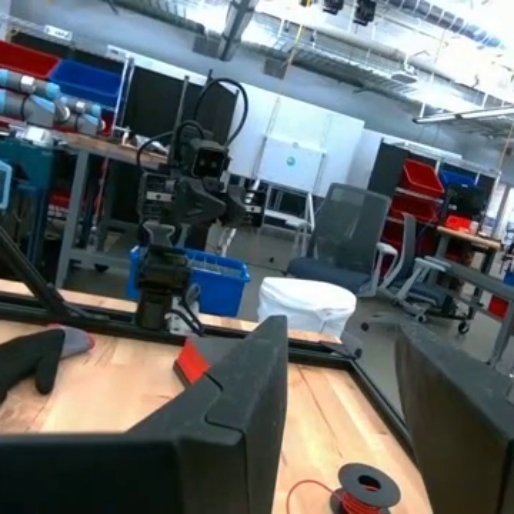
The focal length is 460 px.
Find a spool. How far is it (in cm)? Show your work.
Position in the image: (366, 484)
Edge pixels: (339, 488), (399, 488)
Apparent size = 399 − 339 = 60 px
Actual size ≈ 6.3 cm
Depth = focal length × actual size / apparent size = 460 × 6.3 / 60 = 48.3 cm
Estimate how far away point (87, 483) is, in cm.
3.5
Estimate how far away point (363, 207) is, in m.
3.29
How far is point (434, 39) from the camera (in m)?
4.90
